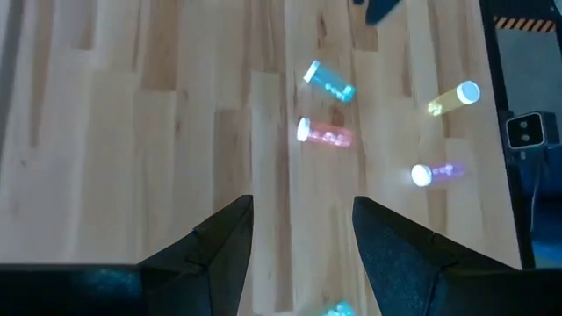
I'm wondering whether the white cap at [467, 89] is less wide than 0.5 inches. (yes/no) no
i need the depth for the pink bottle at [314, 132] 13.5 inches
What's the camera depth reading for the white cap at [467, 89]? 13.1 inches
